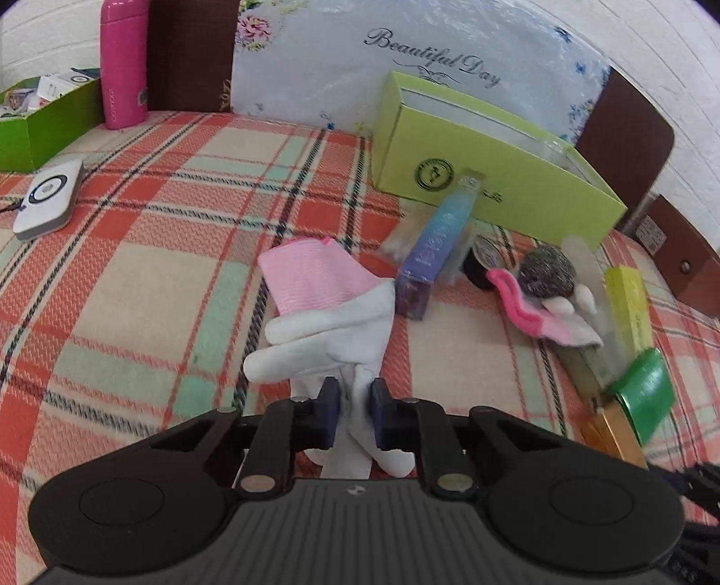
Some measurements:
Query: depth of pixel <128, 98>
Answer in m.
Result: Somewhere near 0.288 meters.
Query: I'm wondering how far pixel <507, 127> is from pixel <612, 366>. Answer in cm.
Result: My estimate is 32.9 centimeters.
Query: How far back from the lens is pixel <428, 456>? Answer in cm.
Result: It's roughly 7.0 centimeters from the lens.
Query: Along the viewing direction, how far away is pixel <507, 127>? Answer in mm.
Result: It's 368 millimeters away.
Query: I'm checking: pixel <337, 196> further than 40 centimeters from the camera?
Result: no
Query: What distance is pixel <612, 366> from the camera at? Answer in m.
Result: Maybe 0.203 meters.
